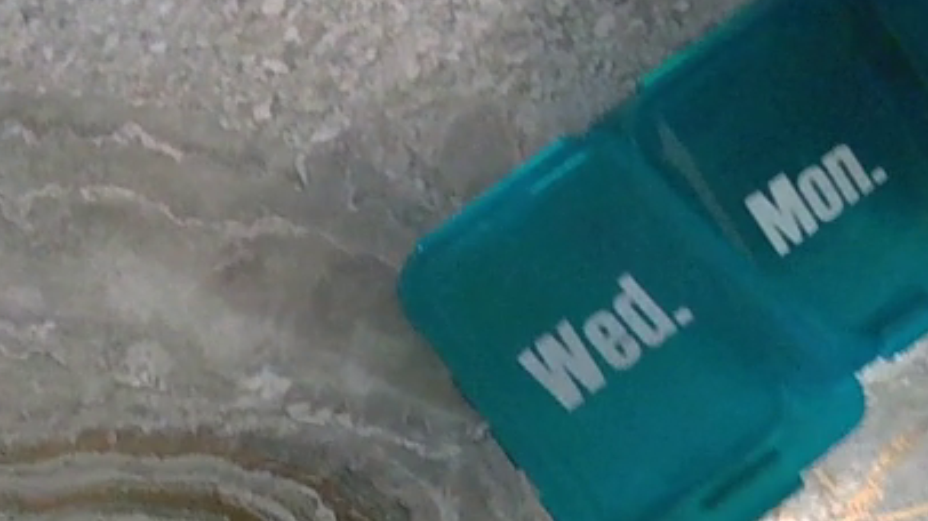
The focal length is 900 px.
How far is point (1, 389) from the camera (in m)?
0.11
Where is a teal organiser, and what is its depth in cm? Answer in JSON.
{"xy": [689, 346], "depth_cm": 9.6}
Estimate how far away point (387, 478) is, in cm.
11.7
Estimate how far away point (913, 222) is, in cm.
9.8
